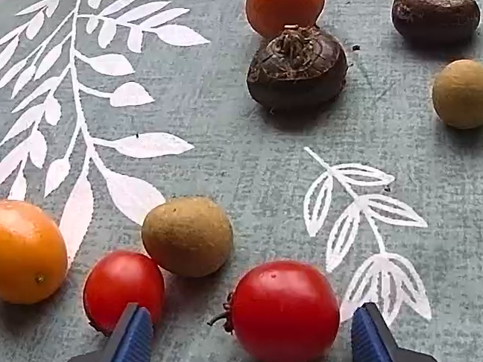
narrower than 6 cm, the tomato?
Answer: yes
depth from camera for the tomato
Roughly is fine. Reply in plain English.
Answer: Seen from the camera, the tomato lies at a depth of 11 cm.
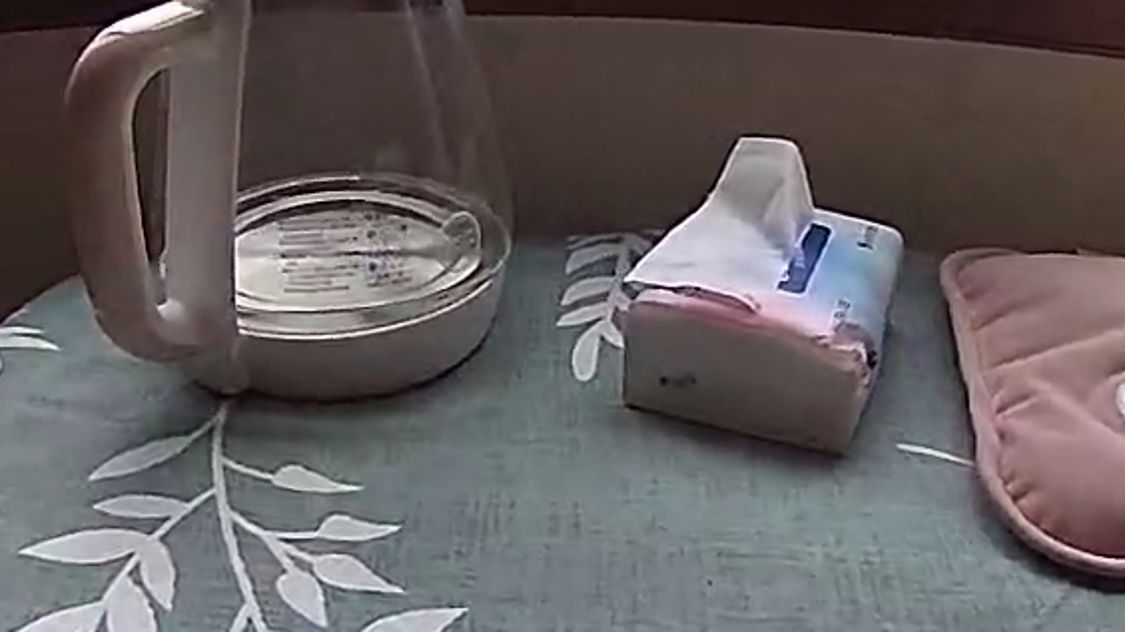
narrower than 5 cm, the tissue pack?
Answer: no
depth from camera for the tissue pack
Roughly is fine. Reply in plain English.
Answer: Seen from the camera, the tissue pack lies at a depth of 45 cm.
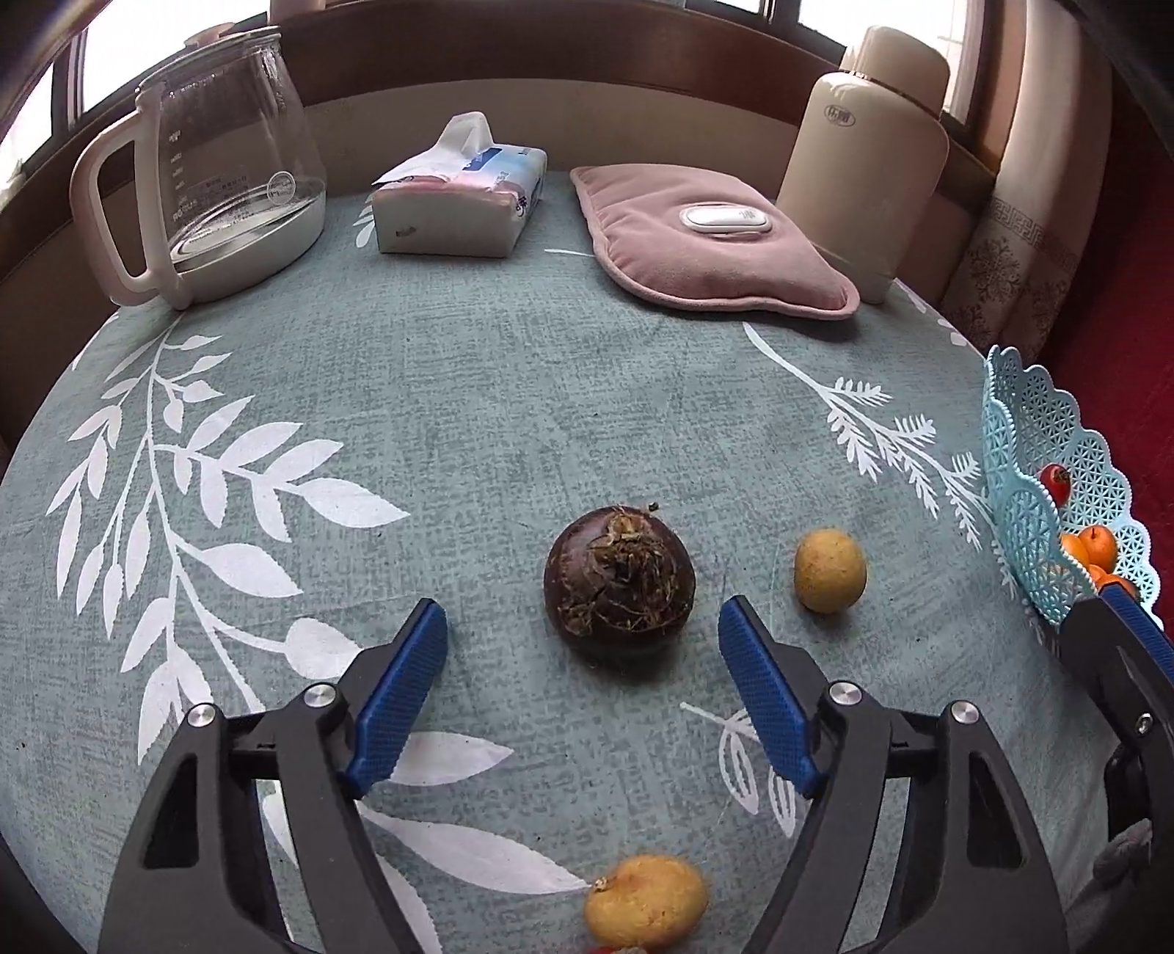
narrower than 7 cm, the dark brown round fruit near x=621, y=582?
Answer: yes
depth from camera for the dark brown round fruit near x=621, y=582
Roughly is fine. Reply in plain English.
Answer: Seen from the camera, the dark brown round fruit near x=621, y=582 lies at a depth of 11 cm.
